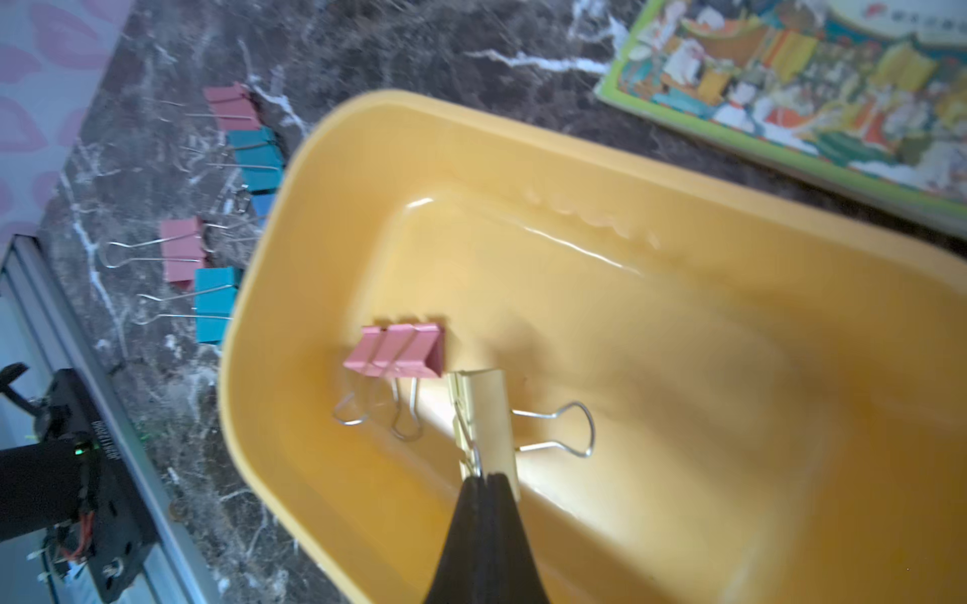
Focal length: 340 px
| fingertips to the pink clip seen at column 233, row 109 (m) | 0.311 |
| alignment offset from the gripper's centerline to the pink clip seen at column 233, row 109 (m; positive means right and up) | [-0.190, 0.096] |
